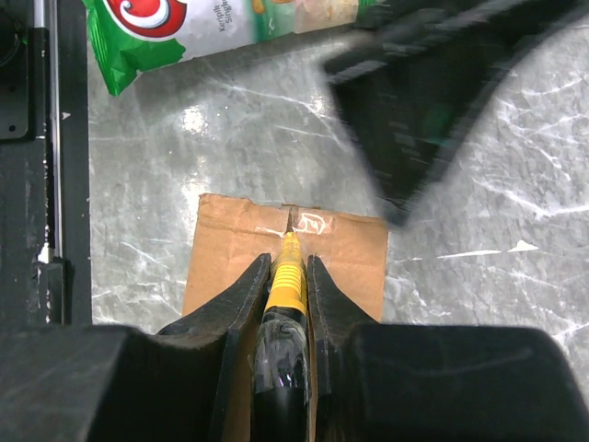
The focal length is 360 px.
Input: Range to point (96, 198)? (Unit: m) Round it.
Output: 0.35 metres
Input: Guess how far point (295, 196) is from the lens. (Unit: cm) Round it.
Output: 35 centimetres
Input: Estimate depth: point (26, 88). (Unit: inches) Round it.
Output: 14 inches
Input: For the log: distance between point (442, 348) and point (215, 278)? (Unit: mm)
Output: 184 millimetres
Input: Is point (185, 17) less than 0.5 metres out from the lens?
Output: yep
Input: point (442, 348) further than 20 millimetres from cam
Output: yep
